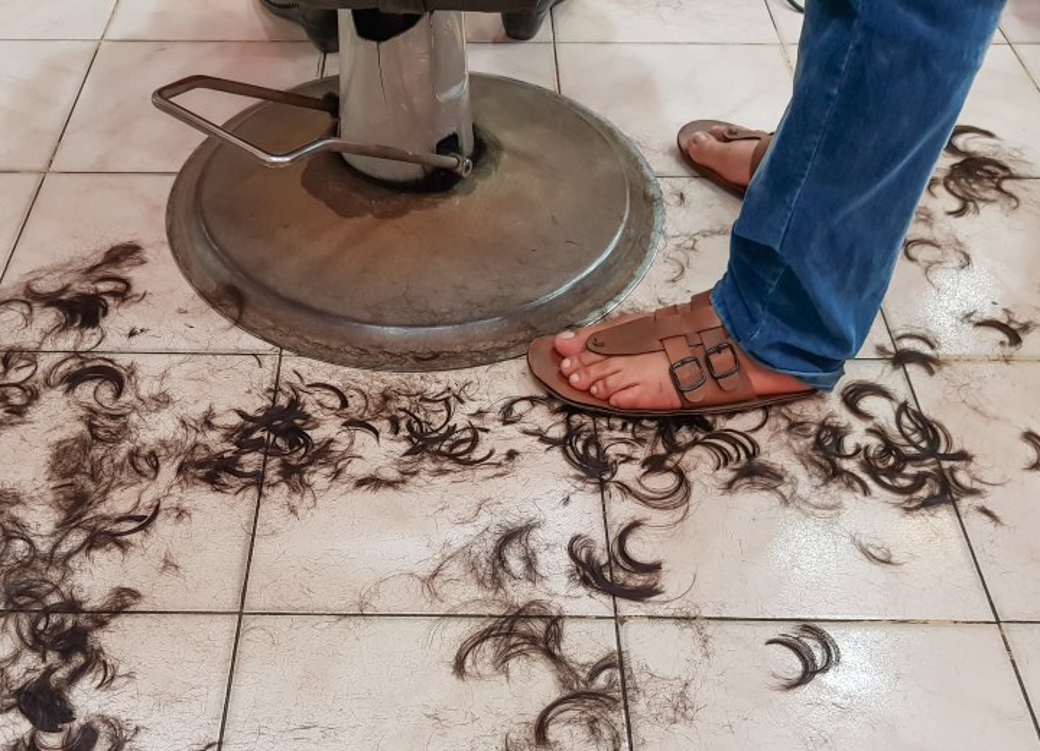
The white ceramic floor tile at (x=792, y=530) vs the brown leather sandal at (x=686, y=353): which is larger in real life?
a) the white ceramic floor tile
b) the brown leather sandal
a
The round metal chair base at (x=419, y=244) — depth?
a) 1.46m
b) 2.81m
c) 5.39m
a
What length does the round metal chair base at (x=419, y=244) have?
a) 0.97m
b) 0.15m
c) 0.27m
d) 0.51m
d
